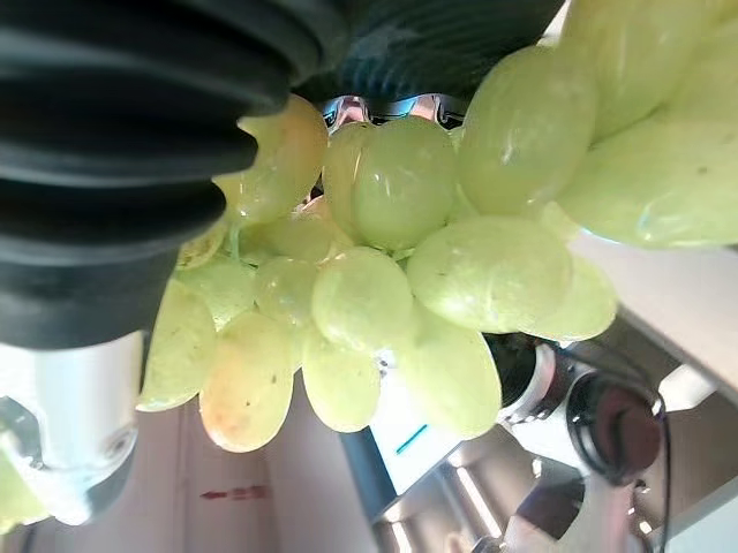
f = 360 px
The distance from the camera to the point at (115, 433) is 7cm.
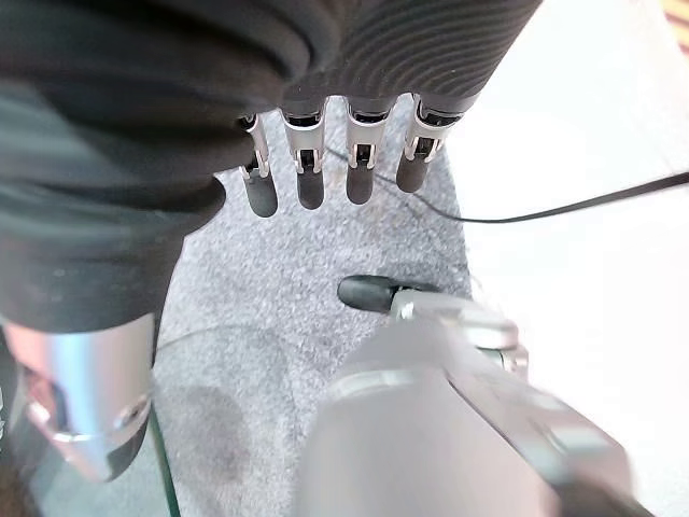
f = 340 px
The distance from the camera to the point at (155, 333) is 7cm.
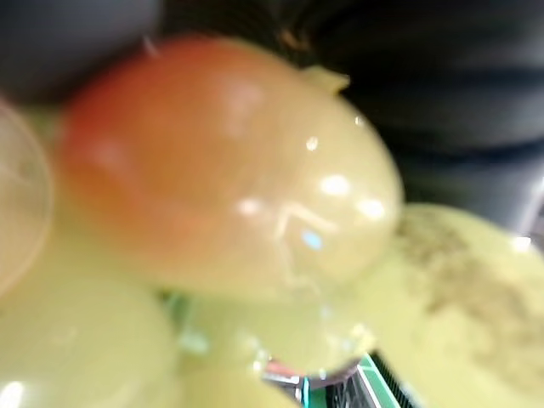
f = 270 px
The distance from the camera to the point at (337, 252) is 6cm.
